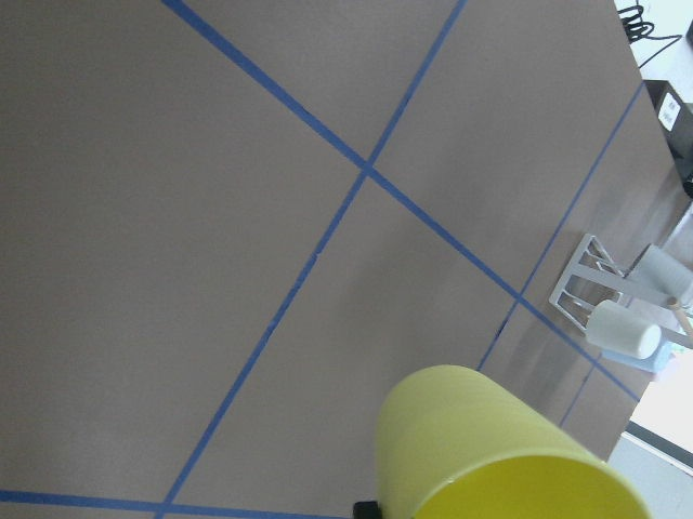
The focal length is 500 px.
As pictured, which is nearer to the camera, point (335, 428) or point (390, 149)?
point (390, 149)

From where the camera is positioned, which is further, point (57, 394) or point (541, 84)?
point (541, 84)

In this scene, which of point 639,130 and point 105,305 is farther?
point 639,130

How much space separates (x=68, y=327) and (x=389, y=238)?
328 mm

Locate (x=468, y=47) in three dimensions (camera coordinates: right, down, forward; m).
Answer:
(0.132, -0.236, 0.549)

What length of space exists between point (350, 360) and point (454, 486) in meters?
0.43

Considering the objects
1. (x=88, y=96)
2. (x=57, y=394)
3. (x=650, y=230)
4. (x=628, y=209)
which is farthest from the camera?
(x=650, y=230)

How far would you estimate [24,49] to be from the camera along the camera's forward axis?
12.57 inches

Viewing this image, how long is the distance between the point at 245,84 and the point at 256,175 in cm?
7.6

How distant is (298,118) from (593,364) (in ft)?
2.90

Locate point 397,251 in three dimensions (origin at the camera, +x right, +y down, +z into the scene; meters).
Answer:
(0.059, -0.013, 0.584)

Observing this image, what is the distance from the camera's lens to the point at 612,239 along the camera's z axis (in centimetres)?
91.2

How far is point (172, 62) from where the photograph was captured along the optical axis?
1.230 feet

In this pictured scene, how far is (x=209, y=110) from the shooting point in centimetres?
40.3

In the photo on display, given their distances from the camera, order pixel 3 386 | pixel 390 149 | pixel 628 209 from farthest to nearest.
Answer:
pixel 628 209 > pixel 390 149 > pixel 3 386

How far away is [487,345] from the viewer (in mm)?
769

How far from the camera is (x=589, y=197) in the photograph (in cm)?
81.4

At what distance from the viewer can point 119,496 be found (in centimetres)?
46.1

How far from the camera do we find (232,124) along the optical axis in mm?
418

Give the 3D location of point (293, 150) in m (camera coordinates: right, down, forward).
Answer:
(-0.048, -0.102, 0.460)

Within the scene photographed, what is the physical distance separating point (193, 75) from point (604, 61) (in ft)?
1.98

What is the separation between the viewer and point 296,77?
43.9cm

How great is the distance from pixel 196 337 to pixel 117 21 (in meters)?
0.26
